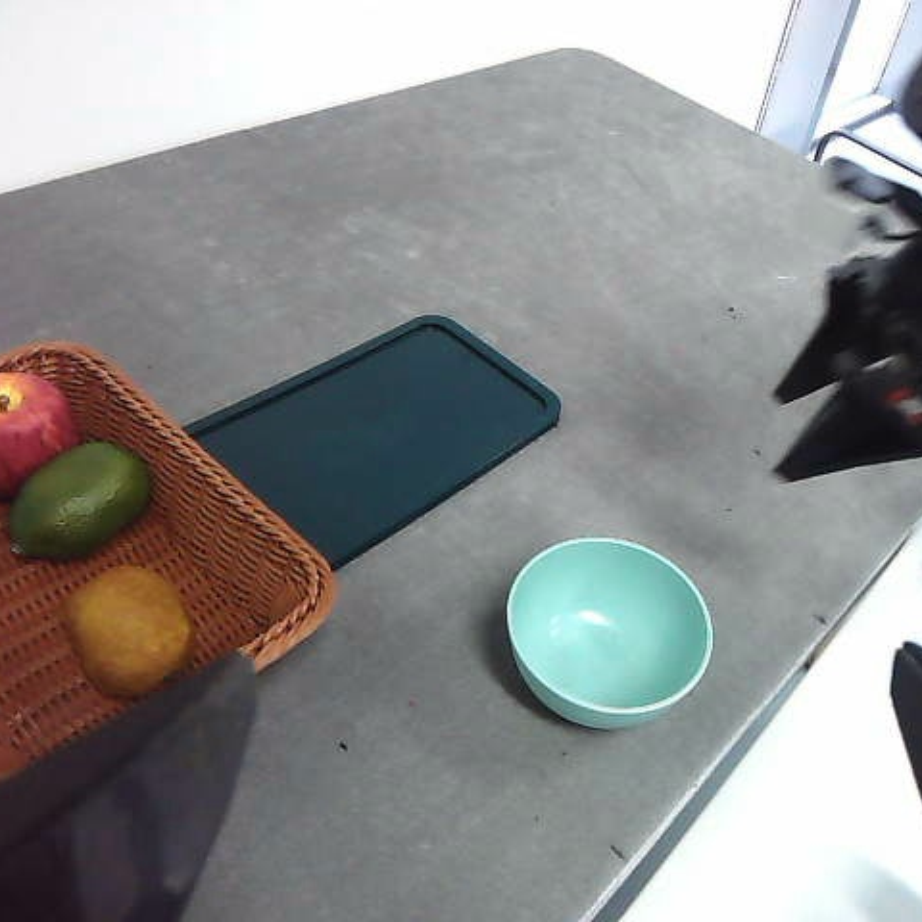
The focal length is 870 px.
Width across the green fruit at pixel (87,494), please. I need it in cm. Approximately 5.3cm.
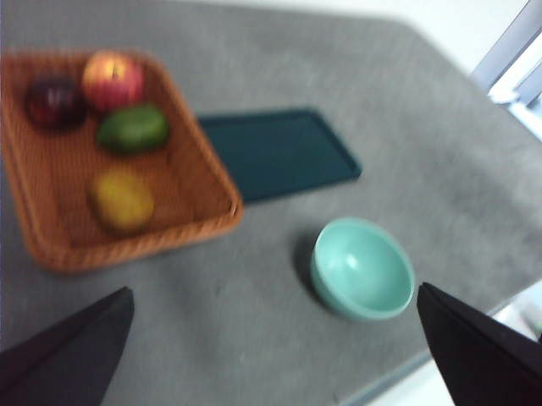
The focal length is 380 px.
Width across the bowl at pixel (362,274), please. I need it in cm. Approximately 12.1cm.
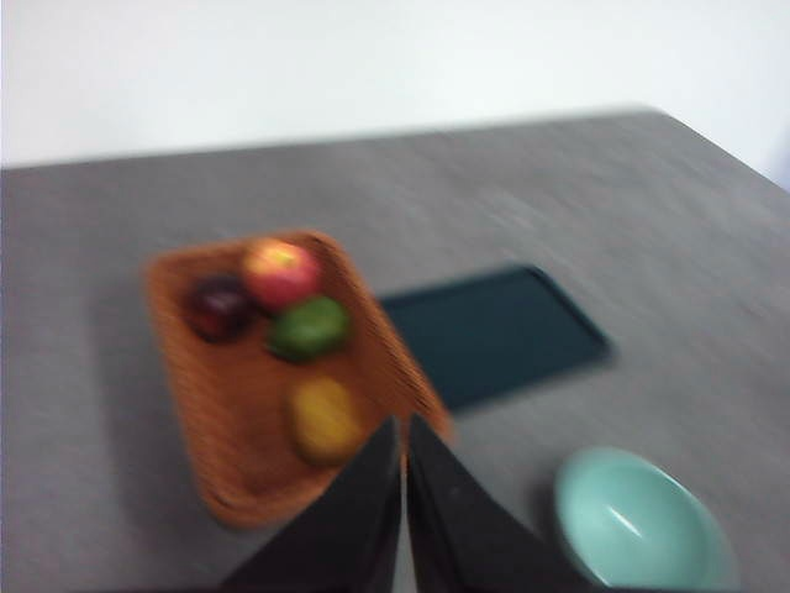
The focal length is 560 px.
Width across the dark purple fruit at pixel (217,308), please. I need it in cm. Approximately 6.0cm.
